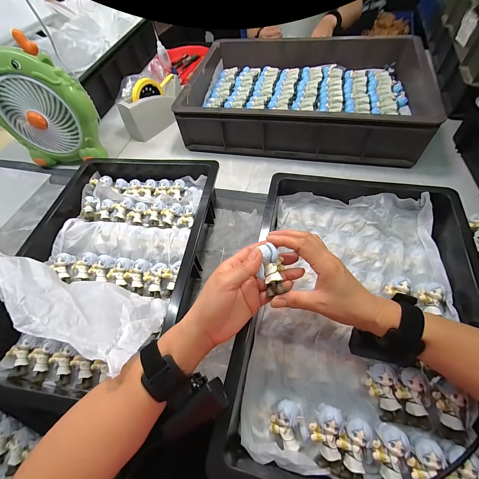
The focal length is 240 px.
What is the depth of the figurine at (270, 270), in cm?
28.4
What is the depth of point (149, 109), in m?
0.640
